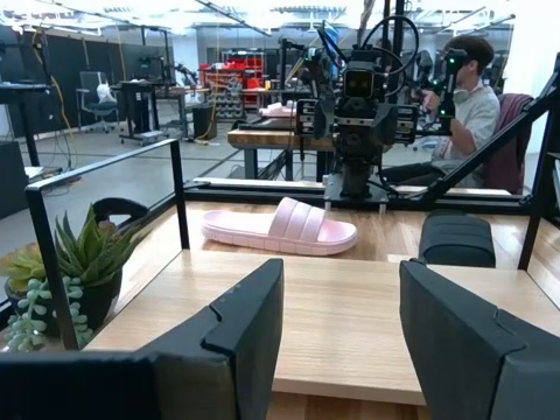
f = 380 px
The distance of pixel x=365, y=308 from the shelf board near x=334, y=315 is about 3 centimeters.
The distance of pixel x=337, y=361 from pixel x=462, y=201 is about 57 centimeters.
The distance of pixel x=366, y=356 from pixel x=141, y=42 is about 530 centimeters.
